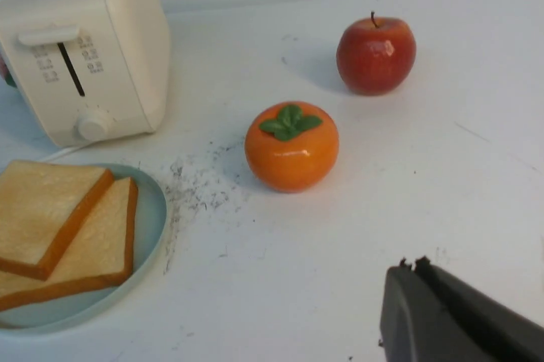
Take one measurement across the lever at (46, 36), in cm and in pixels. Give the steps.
Actual span ≈ 5.6 cm
Opposite edges: (17, 40), (79, 32)
Span in the image = √((79 - 17)² + (40 - 32)²) = 63 px
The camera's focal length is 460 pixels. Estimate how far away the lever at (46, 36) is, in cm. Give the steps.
Distance = focal length × actual span / span in the image = 460 × 5.6 / 63 = 40.9 cm
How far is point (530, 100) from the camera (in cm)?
44.1
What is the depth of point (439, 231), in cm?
34.7
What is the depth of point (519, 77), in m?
0.472
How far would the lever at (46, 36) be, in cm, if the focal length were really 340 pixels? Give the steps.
Distance = focal length × actual span / span in the image = 340 × 5.6 / 63 = 30.2 cm
